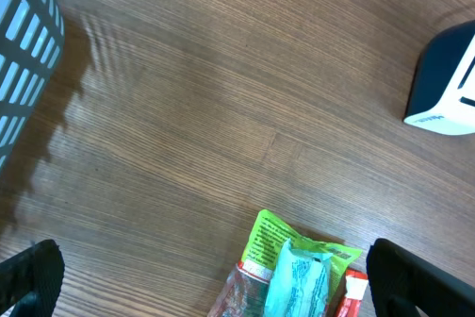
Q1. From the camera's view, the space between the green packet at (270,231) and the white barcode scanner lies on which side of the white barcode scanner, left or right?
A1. left

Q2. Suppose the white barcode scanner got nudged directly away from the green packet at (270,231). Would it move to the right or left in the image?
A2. right

